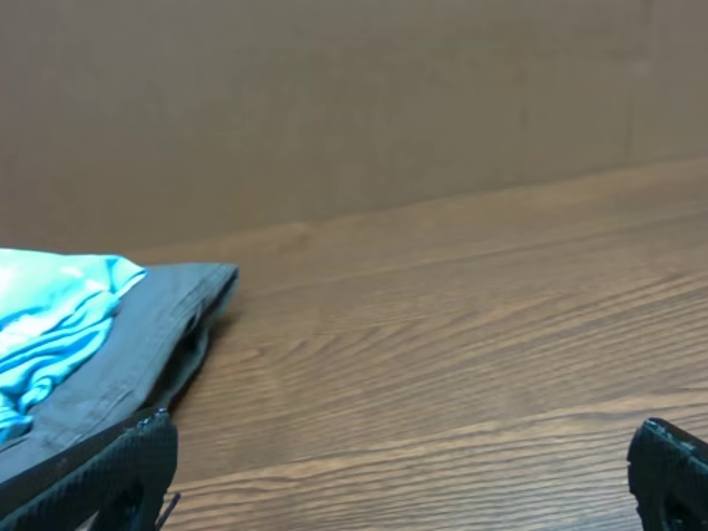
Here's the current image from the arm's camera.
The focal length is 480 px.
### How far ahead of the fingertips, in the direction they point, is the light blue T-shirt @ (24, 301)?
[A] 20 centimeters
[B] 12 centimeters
A

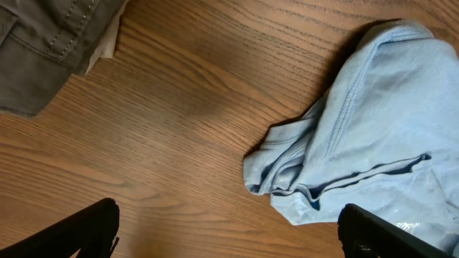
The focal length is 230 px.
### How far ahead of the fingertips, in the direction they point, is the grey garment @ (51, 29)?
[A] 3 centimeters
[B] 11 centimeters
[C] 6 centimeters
C

